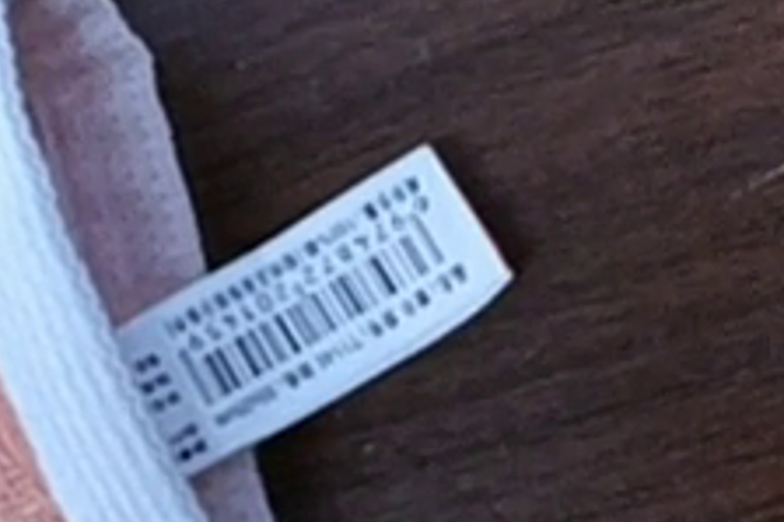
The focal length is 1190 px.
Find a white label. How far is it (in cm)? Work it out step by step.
Location: (358, 289)
Edge pixels: (269, 242), (355, 386)
Size in pixels = sqrt((355 - 269)^2 + (386 - 242)^2) = 168 px
Real size: about 1.6 cm
Distance from the camera = focal length * real size / size in pixels = 1190 * 1.6 / 168 = 11.3 cm
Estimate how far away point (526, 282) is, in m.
0.107
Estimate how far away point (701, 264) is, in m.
0.100
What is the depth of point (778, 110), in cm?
9.8
